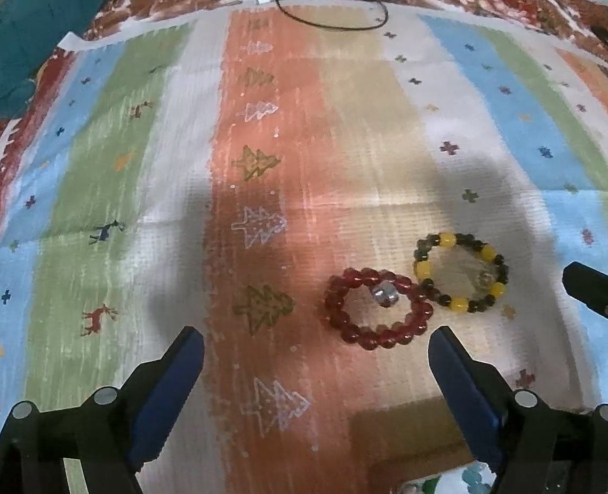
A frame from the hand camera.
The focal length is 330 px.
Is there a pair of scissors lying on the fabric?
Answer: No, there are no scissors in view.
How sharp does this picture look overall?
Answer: Slightly soft and grainy
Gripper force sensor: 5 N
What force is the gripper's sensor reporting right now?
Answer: The gripper force sensor reads 5 N.
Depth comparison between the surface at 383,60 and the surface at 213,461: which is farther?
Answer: The surface at 383,60 lies farther out.
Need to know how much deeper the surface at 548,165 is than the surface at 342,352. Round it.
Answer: The surface at 548,165 is farther by 8 centimetres.
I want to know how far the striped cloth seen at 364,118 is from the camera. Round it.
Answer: Somewhere near 31 centimetres.
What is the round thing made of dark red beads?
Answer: A beaded bracelet
